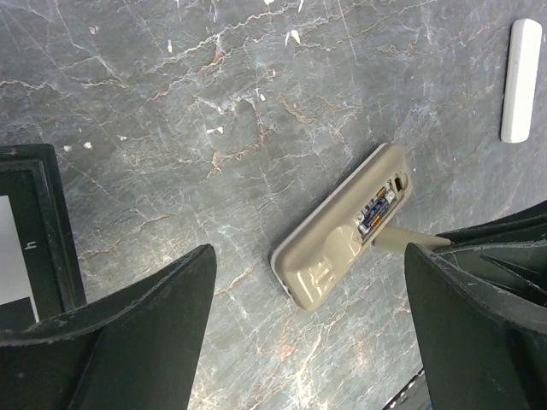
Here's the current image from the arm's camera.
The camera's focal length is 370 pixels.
Operator: Give me the range from the camera to the spot at 413,96.
A. 0.464 meters
B. 0.289 meters
C. 0.112 meters
D. 0.179 meters
Robot: B
Operator: Depth to the spot at 479,387, please.
A. 0.077 meters
B. 0.044 meters
Robot: A
Operator: Depth of the spot at 202,53 from the viewer?
A. 0.485 meters
B. 0.295 meters
C. 0.796 meters
D. 0.180 meters
Robot: D
Operator: Guess how far the spot at 349,27 is from the lens.
A. 0.657 meters
B. 0.233 meters
C. 0.391 meters
Robot: B
Operator: What is the distance between the spot at 202,53 and the spot at 67,61, measured point to point?
A. 0.057 meters
B. 0.123 meters
C. 0.084 meters
Robot: A
